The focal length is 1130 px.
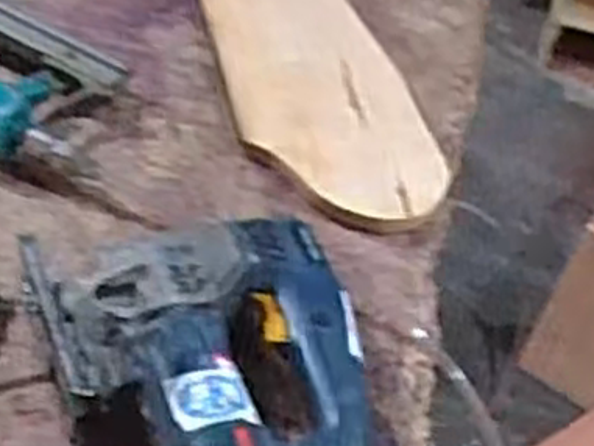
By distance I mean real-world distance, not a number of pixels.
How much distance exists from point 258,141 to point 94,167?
0.439 feet

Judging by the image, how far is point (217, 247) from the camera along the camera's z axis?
723 mm

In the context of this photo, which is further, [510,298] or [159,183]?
[510,298]

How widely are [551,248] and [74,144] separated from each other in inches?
50.95

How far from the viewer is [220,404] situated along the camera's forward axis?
65.3 cm

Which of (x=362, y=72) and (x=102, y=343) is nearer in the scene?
(x=102, y=343)

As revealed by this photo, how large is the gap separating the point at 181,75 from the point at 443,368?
0.329m

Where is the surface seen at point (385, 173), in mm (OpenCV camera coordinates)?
(67, -37, 864)

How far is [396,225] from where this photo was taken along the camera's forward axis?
0.842 m

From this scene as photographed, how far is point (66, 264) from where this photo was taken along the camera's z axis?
781mm

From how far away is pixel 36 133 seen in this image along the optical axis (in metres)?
0.824

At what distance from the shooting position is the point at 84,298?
0.693m

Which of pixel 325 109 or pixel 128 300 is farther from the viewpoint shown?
pixel 325 109

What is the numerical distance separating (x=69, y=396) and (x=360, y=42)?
455 millimetres

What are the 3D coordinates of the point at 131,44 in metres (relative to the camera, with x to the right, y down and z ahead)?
(-0.139, -0.149, 0.948)

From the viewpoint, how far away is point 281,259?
735 millimetres

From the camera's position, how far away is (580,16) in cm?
204.8

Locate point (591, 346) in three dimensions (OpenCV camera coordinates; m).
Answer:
(0.419, 0.178, 1.627)

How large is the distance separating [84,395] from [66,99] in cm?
29.1

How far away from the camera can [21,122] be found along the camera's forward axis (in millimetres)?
826

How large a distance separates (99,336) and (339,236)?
226mm

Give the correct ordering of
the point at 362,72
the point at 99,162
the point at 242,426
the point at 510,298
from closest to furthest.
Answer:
the point at 242,426 < the point at 99,162 < the point at 362,72 < the point at 510,298

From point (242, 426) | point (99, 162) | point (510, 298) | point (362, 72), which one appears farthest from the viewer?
point (510, 298)
